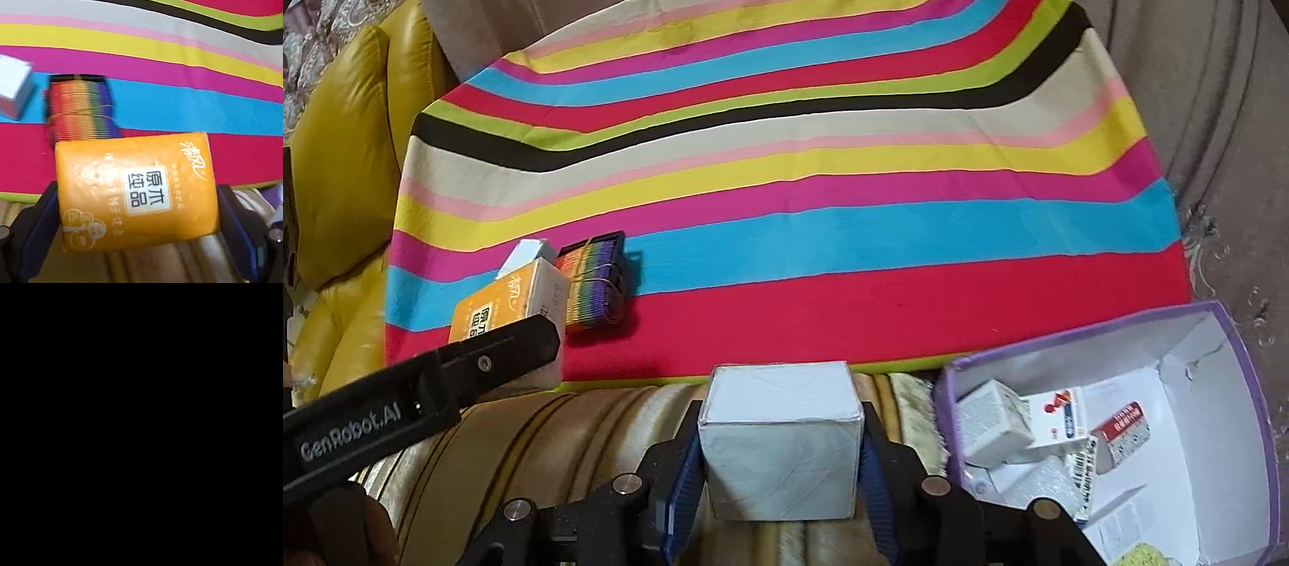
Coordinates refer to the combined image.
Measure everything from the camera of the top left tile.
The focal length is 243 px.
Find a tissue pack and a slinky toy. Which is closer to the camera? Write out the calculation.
Tissue pack: at (137, 194), depth ≈ 10.4 cm
Slinky toy: at (80, 108), depth ≈ 18.7 cm
Comparison: 10.4 < 18.7
Answer: tissue pack
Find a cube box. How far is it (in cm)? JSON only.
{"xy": [4, 87], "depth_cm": 17.5}
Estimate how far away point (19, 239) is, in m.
0.070
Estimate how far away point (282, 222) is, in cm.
14.1
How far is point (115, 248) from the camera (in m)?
0.095
